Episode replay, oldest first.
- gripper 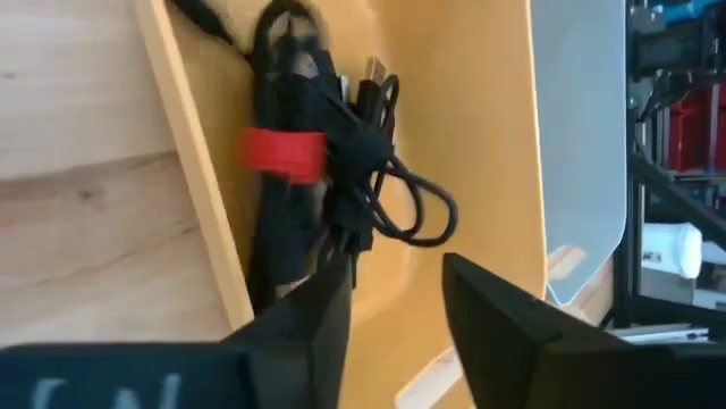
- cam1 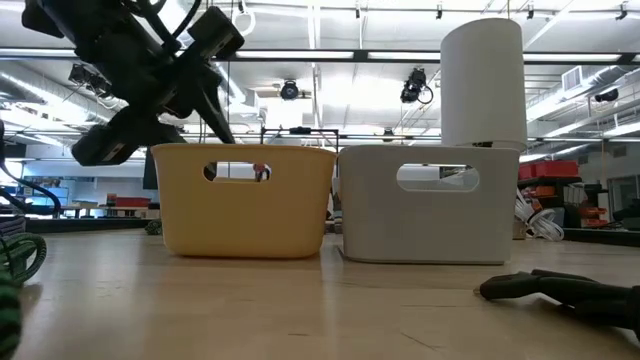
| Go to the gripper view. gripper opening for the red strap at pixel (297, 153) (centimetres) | 2 |
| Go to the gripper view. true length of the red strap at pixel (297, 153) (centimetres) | 3 |
